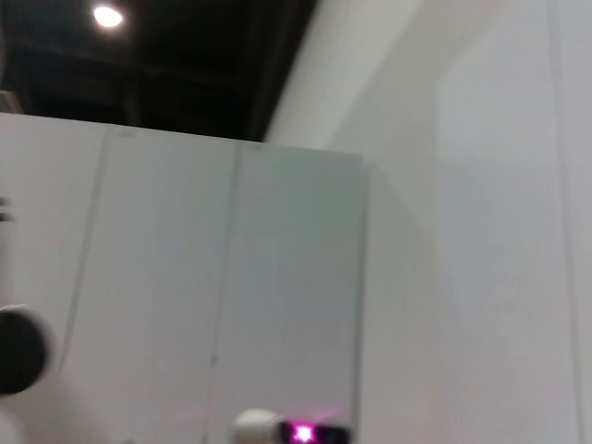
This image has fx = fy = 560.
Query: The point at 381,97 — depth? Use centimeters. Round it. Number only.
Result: 152
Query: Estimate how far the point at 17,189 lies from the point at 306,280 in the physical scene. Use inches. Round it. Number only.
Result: 30
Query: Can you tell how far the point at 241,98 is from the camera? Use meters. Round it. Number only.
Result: 4.83
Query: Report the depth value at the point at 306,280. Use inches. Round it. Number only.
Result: 57
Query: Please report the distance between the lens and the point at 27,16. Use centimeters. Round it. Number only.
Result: 406
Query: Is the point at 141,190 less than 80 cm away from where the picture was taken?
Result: no
